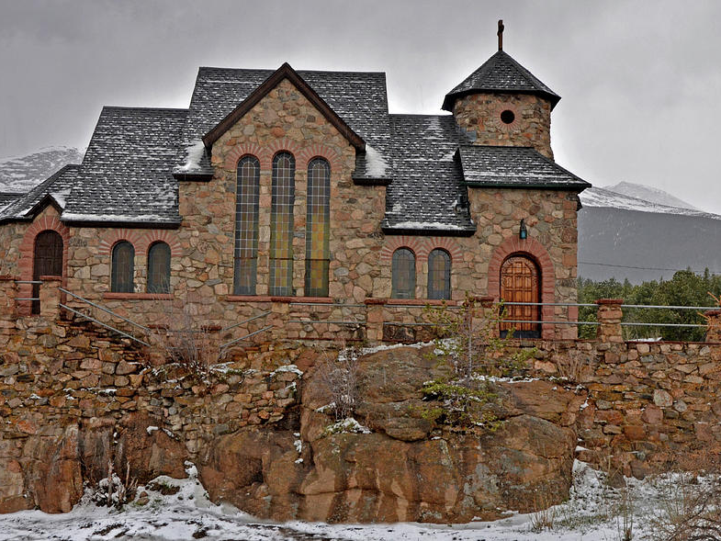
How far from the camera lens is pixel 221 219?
68.9 ft

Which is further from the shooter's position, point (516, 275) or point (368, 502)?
point (516, 275)

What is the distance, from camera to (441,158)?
23.9m

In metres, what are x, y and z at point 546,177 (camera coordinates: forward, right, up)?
(21.57, 5.85, 2.92)

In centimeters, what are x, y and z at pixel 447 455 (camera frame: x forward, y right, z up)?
(1474, 188, -398)

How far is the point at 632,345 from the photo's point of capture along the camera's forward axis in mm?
17289

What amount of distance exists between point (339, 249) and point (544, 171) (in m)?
7.07

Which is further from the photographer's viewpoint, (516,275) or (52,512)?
(516,275)

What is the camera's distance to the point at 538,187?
2135 cm

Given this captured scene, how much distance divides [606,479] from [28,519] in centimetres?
1319

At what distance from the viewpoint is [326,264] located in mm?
21247

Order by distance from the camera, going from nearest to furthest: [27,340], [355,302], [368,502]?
1. [368,502]
2. [27,340]
3. [355,302]

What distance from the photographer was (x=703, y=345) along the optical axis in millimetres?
17232

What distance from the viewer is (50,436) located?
53.8 ft

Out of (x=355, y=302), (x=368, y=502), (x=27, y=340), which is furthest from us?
(x=355, y=302)

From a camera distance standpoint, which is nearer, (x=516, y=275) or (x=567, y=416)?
(x=567, y=416)

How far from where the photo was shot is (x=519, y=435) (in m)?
15.2

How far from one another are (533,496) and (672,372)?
5.41 meters

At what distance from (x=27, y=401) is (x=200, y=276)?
6063 mm

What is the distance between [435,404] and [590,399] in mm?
4231

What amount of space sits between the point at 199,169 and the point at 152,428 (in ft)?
26.8

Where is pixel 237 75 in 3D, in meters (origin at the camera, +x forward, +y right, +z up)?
(25.66, -4.62, 7.31)

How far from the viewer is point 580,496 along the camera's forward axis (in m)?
15.0
